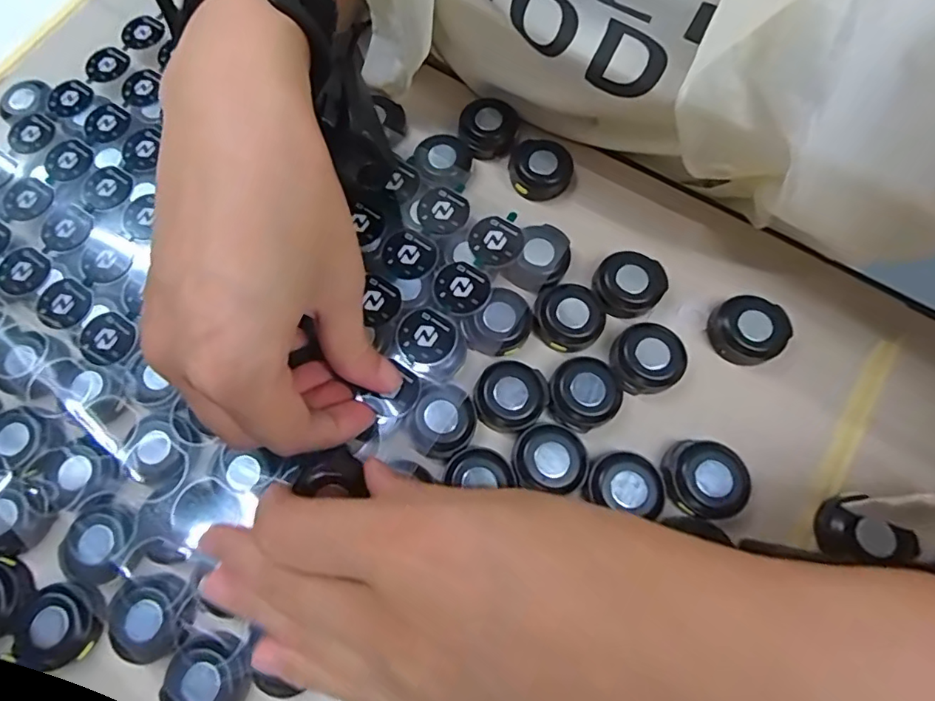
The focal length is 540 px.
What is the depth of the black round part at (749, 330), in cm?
23.4
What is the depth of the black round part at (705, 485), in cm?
21.2
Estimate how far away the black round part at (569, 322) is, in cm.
24.0
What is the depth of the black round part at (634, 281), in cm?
24.5
